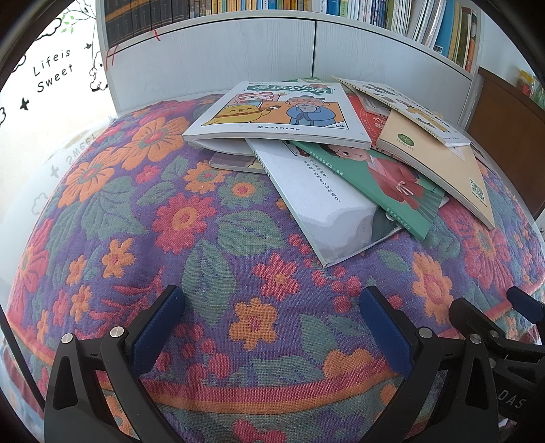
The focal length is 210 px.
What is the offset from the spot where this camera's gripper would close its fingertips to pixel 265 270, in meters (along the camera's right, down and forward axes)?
(-0.002, -0.011, -0.018)

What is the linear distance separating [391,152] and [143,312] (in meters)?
0.208

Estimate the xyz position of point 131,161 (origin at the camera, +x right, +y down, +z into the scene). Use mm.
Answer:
(-152, -73, 187)

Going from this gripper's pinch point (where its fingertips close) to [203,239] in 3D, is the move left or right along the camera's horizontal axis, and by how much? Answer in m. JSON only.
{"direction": "left", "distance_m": 0.041}

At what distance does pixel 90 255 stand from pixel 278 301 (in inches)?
5.39

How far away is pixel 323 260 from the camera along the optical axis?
11.2cm

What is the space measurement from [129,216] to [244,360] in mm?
129

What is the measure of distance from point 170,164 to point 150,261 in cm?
10.4

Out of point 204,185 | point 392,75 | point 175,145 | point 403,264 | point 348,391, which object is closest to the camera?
point 348,391

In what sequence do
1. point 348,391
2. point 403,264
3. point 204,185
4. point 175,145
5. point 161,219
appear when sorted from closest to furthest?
point 348,391, point 403,264, point 161,219, point 204,185, point 175,145

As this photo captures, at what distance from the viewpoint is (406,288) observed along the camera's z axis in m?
0.100

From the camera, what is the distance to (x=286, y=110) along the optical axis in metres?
0.188

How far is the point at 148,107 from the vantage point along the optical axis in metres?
0.313

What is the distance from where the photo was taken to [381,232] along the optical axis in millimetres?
123

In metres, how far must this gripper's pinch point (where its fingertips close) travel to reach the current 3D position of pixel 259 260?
0.023

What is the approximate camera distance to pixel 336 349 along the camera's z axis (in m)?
0.084

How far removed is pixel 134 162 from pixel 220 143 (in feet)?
0.344

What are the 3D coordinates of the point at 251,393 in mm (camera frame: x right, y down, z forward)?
(-8, 74, 72)

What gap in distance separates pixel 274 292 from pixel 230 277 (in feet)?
0.080

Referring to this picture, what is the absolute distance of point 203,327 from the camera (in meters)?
0.092

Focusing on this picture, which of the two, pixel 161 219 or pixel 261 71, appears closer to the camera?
pixel 161 219

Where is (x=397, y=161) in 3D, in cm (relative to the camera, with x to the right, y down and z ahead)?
(11.6, -6.0, 16.0)

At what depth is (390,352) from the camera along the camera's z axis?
0.065m

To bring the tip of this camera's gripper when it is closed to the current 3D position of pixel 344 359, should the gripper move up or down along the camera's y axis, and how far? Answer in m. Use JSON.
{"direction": "down", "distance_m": 0.027}

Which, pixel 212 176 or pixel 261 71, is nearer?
pixel 212 176

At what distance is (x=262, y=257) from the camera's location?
11.7 cm

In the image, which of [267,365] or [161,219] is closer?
[267,365]
